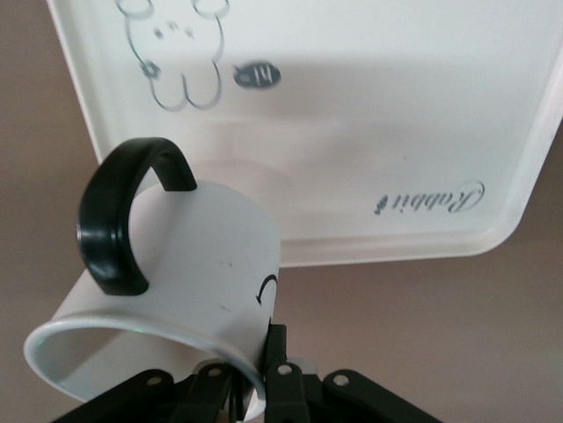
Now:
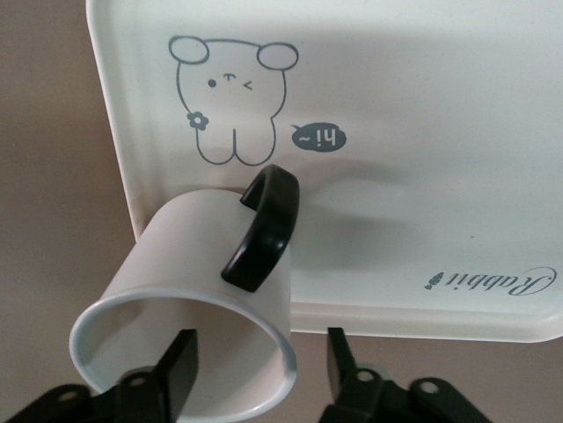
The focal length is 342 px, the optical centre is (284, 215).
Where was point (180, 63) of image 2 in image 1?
[128, 16]
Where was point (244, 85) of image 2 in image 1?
[186, 33]
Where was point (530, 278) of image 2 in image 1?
[463, 194]
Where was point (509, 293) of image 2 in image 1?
[449, 211]
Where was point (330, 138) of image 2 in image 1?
[267, 76]
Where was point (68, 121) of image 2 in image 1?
[34, 81]
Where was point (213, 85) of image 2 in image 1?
[159, 35]
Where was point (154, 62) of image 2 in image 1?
[105, 18]
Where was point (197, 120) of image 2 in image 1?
[150, 69]
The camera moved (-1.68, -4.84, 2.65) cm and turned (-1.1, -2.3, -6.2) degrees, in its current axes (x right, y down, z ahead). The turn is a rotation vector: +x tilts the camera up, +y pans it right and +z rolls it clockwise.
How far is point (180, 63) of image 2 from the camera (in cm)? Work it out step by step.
Same point in image 1: (128, 16)
Lens distortion: small
With the camera's turn undone = (128, 16) rotated by (1.1, 2.3, 6.2) degrees = (165, -5)
Disparity in y = -5 - 63 = -68 px
Pixels from centre = -5 - 215 = -220 px
Depth = (focal length × move down - pixels from centre × move ahead) / disparity = (342 × (-4.84) - (-220) × 2.65) / (-68) = (-1655.28 - (-583)) / (-68) = -1072.28 / (-68) = 15.8 cm
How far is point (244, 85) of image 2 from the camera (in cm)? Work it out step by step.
Same point in image 1: (186, 33)
Lens distortion: small
With the camera's turn undone = (186, 33) rotated by (1.1, 2.3, 6.2) degrees = (220, 17)
Disparity in y = 17 - 85 = -68 px
Pixels from centre = 17 - 215 = -198 px
Depth = (focal length × move down - pixels from centre × move ahead) / disparity = (342 × (-4.84) - (-198) × 2.65) / (-68) = (-1655.28 - (-524.7)) / (-68) = -1130.58 / (-68) = 16.6 cm
